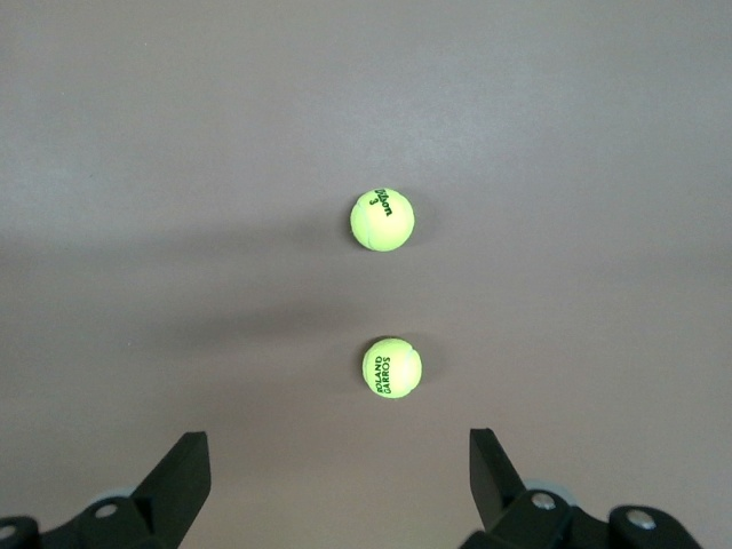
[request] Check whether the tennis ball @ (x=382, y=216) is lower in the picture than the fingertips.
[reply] No.
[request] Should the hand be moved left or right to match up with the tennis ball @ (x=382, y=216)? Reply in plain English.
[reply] Right, that's it.
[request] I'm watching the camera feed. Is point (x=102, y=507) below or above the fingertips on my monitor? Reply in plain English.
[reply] In the image, point (x=102, y=507) is below the fingertips.
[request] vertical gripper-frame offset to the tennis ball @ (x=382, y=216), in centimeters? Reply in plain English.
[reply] Move 8.6 centimeters up.
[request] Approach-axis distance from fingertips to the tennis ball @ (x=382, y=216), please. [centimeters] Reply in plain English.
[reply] 30.0 centimeters more.
